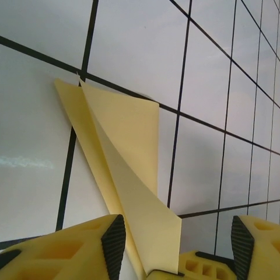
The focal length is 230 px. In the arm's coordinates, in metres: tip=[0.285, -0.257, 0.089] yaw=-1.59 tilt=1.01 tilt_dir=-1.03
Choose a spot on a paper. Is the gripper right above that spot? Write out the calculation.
Paper: pixel (126, 152)
Spot straight below the gripper: (73, 197)
Gap right in the picture ≈ 0.040 m
Gap up in the picture ≈ 0.027 m
Picture right, in the arm's axes = (cos(yaw), sin(yaw)) = (cos(-1.59), sin(-1.59)) = (-0.019, -1.000)
Picture up, in the arm's axes = (-sin(yaw), cos(yaw)) = (1.000, -0.019)
Move = gap right * picture right + gap up * picture up = 0.040 * (-0.019, -1.000) + 0.027 * (1.000, -0.019) = (0.026, -0.041) m
New position = tip + move = (0.285, -0.257) + (0.026, -0.041) = (0.311, -0.298) m
Distance to move = sqrt(0.026^2 + (-0.041)^2) = 0.049 m
Lined up (within 0.02 m)? 0.049 >= 0.02, so no
